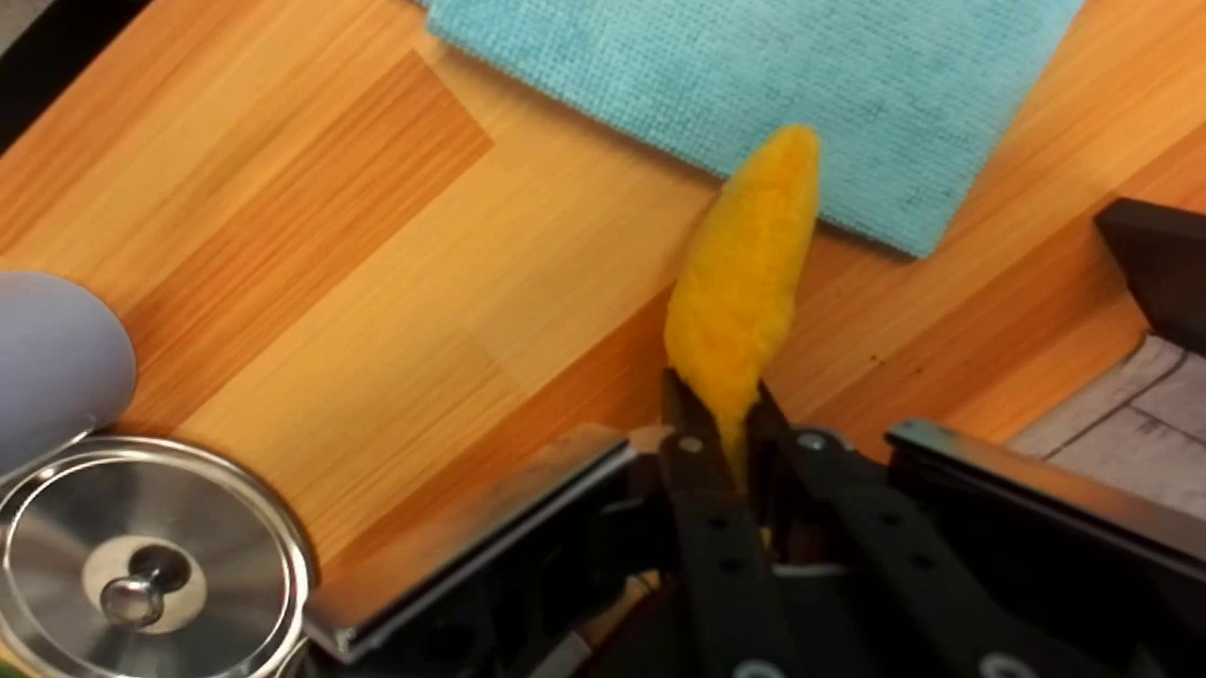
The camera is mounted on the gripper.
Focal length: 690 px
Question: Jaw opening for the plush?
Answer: 29 mm

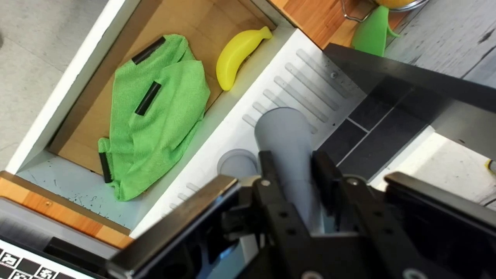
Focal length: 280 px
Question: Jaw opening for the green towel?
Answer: 114 mm

